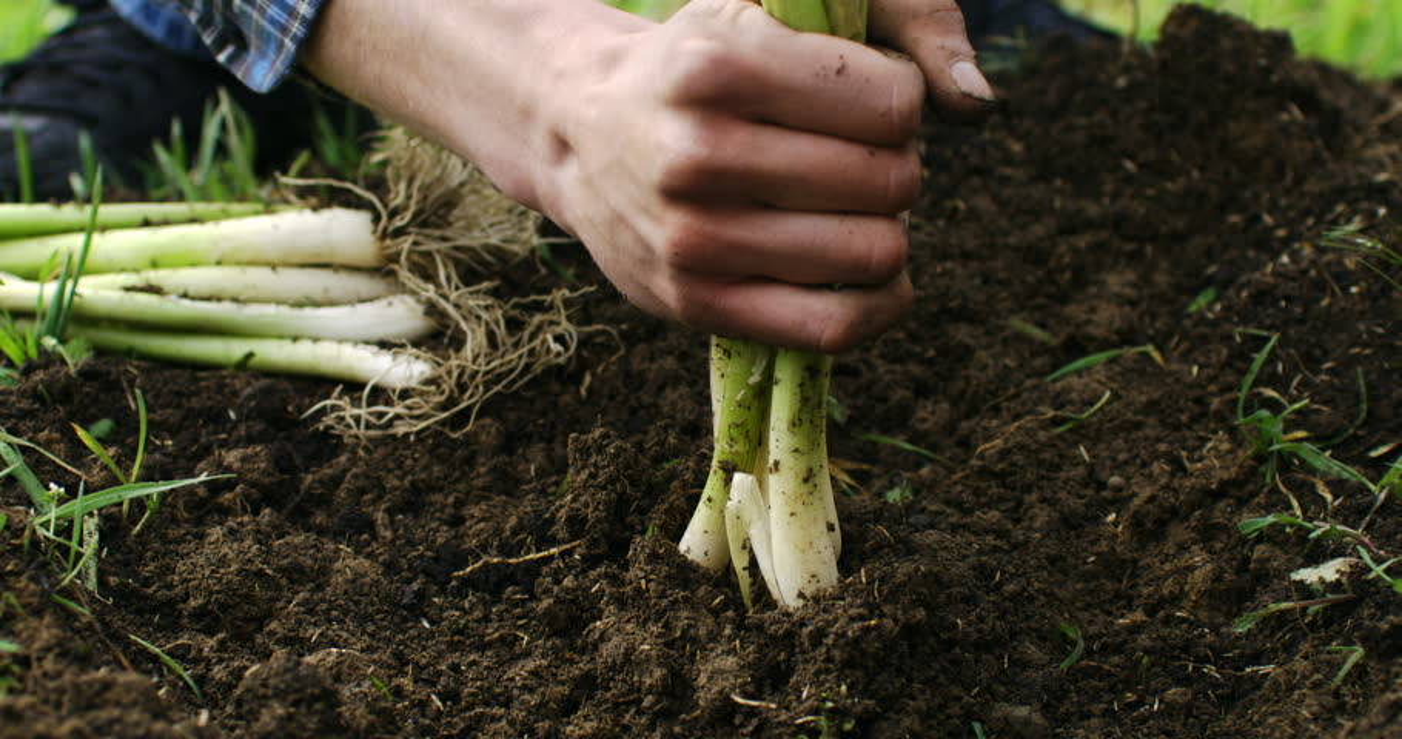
nearer of the green grass blade at [119, 498] and the green onion at [262, 354]: the green grass blade
the green grass blade at [119, 498] physical width: 0.4 centimeters
spatial distance the green onion at [262, 354] to the green grass blade at [119, 498]: 11.0 centimeters
